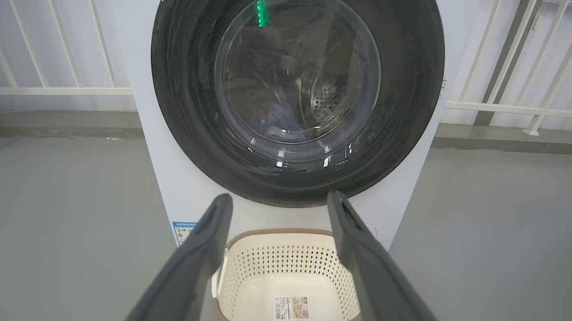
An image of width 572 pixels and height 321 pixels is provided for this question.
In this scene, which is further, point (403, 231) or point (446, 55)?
point (403, 231)

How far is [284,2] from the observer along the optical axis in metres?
0.354

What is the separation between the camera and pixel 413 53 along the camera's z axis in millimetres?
350

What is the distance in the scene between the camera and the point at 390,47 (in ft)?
1.172

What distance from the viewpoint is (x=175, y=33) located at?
340 millimetres

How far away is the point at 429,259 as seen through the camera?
0.634m

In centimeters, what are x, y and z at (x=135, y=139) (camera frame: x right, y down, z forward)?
(-77.4, -10.6, 120.4)

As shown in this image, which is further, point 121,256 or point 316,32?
point 121,256

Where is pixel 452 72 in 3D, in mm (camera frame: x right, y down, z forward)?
(288, -152, 399)

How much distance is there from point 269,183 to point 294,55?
0.797 ft

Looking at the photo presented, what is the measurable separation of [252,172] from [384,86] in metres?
0.281

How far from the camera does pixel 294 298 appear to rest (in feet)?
1.753

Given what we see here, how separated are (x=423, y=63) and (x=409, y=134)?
4.67 inches

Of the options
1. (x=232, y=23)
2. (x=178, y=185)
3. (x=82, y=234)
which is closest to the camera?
(x=232, y=23)

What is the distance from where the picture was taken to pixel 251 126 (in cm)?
46.8

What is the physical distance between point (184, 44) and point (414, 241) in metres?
0.751

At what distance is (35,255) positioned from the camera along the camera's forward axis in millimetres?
598

